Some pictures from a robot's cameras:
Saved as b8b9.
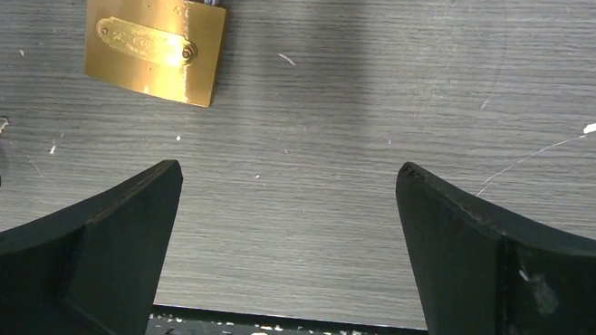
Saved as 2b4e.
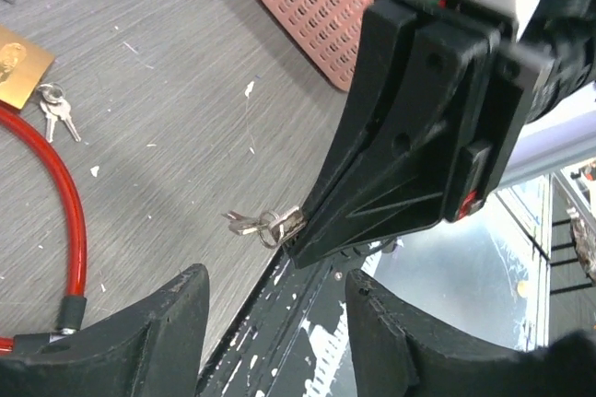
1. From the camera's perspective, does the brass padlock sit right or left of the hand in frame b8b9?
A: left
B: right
A
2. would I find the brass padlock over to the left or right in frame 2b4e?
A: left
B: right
A
